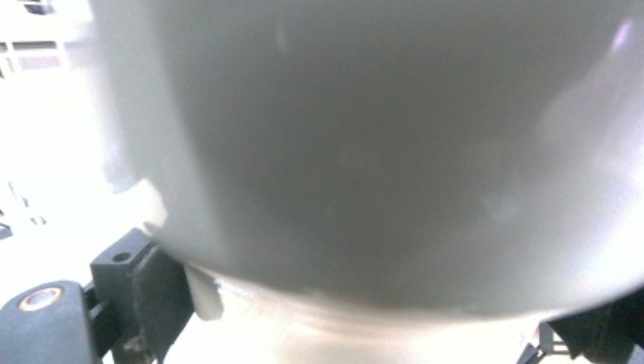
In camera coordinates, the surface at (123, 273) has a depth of 6.7 centimetres.
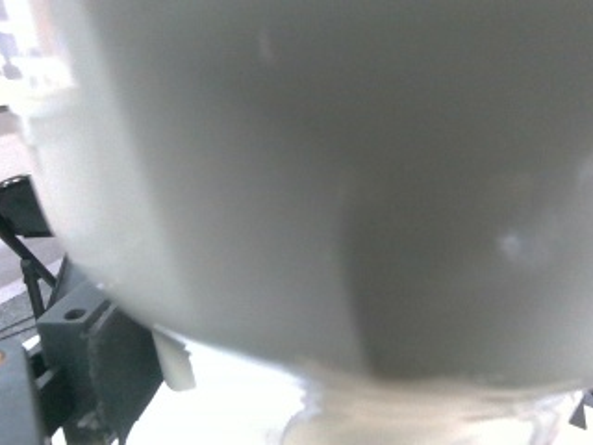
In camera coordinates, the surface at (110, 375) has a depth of 7.4 centimetres.
